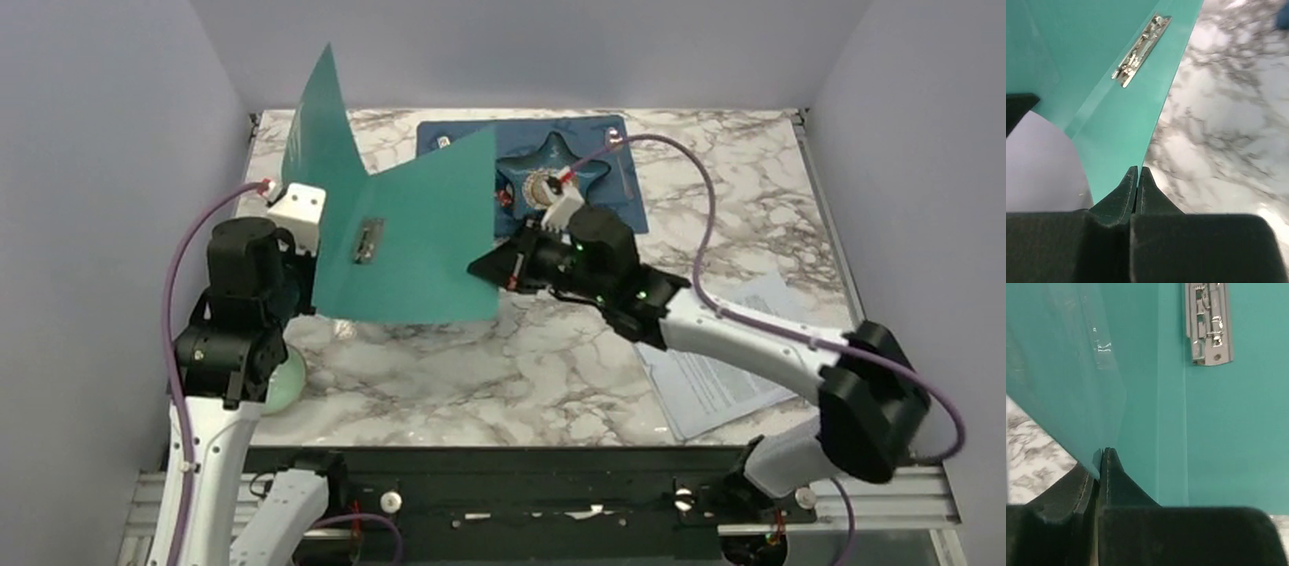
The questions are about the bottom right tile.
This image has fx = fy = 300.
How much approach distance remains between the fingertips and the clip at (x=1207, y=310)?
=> ~11.2 cm
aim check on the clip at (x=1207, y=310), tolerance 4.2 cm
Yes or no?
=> no
